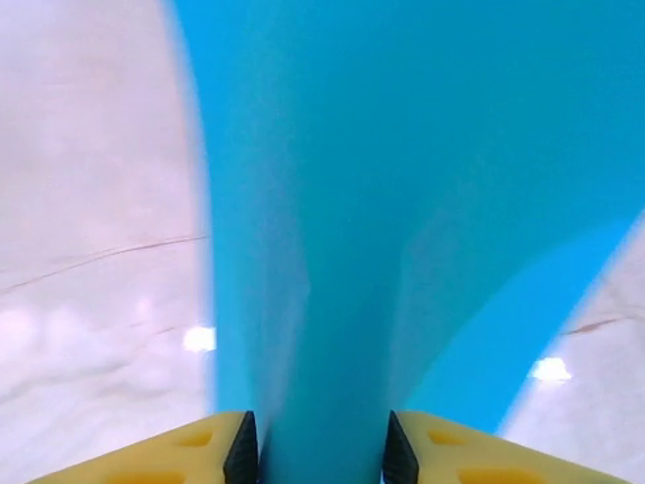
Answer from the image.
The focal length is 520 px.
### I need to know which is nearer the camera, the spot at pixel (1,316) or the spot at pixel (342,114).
The spot at pixel (342,114), I think.

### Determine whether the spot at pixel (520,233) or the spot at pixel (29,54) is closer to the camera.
The spot at pixel (520,233) is closer.

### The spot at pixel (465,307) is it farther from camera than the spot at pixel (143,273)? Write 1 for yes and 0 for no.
0

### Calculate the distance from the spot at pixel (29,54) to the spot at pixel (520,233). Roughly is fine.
They're about 14 centimetres apart.

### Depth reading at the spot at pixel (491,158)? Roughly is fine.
That's 11 centimetres.

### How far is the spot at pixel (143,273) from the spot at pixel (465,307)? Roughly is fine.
It's about 10 centimetres.

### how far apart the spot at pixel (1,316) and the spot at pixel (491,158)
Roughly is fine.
About 17 centimetres apart.

